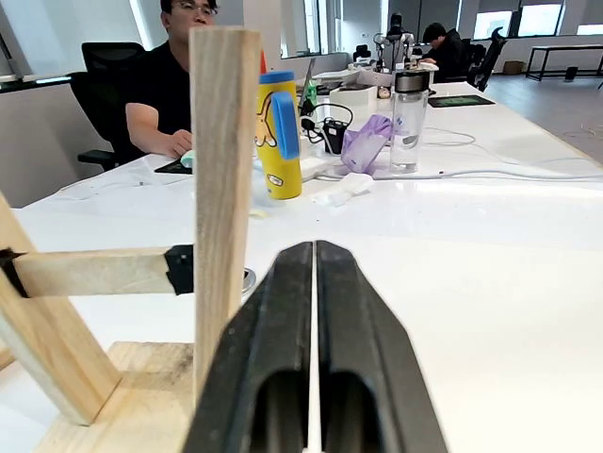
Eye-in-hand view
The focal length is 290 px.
Depth of the spot at (9, 346) from the viewer?
It's roughly 16.5 cm from the lens.

So how much further back is the spot at (154, 266) than the spot at (299, 283), then?
It's 7.7 cm deeper.

Check whether the spot at (545, 426) lies at a greater depth than the spot at (117, 256).
Yep

Quick sanity check: the spot at (13, 268) more than 9 cm out from the camera?
Yep

From this vantage point, how far off is the spot at (537, 219)?
Its depth is about 40.3 cm.

What's the as-the-crow-flies distance from the spot at (9, 346) to the spot at (299, 283)?
20.2 cm or so.

